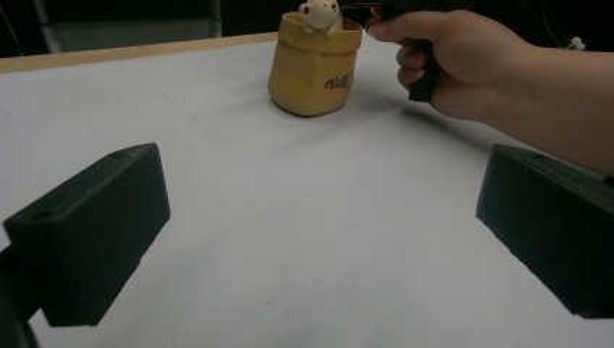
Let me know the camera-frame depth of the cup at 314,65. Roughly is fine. Approx. 10 inches.
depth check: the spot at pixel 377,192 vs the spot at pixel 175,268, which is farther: The spot at pixel 377,192.
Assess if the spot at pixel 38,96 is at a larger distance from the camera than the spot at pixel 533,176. Yes.
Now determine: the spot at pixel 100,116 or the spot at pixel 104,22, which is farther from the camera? The spot at pixel 104,22.
